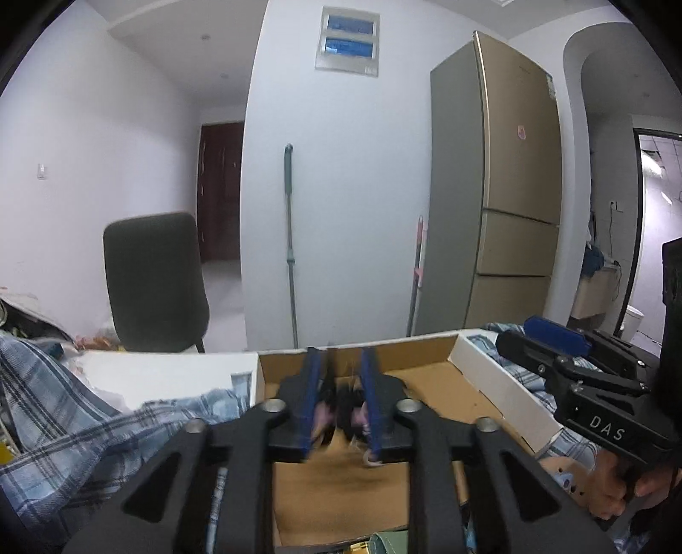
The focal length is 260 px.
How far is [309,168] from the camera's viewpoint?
1152 millimetres

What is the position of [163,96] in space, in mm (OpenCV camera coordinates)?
(-1921, -2068, 1760)

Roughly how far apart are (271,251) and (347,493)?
1.195 meters

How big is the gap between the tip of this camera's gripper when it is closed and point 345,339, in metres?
1.359

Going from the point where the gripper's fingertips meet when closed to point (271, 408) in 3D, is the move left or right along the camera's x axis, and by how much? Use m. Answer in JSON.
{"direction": "left", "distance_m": 0.023}

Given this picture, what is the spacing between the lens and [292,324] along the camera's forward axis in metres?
1.381

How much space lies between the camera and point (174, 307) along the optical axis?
0.803 meters

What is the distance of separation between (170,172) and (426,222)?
2933mm

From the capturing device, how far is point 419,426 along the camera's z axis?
2.79 inches

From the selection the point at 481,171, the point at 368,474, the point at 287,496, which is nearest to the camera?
the point at 287,496

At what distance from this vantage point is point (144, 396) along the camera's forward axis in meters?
0.209

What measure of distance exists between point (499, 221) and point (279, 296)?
3.538 ft

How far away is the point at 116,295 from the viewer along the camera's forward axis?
2.117ft

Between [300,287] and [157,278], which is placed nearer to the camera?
[157,278]

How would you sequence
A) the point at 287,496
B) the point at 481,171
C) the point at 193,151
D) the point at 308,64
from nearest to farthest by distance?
1. the point at 287,496
2. the point at 481,171
3. the point at 308,64
4. the point at 193,151

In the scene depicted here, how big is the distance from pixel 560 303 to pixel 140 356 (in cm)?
183.9

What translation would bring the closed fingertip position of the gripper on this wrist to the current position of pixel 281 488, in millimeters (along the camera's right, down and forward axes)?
(-42, 110, 15)

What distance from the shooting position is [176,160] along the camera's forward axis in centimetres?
252.4

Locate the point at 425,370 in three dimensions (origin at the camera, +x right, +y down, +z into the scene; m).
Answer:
(0.102, 0.099, 0.294)

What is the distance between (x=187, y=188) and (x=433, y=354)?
3.823 meters

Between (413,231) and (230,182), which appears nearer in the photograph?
(413,231)

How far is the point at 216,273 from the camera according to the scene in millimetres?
3294

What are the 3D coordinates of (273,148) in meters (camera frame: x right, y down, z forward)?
(-0.322, -0.664, 1.090)

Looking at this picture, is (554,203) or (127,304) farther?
(554,203)

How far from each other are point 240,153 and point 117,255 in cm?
330.1

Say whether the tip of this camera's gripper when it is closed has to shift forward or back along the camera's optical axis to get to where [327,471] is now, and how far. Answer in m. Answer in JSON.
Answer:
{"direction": "forward", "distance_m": 0.034}

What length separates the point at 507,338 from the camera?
0.449 ft
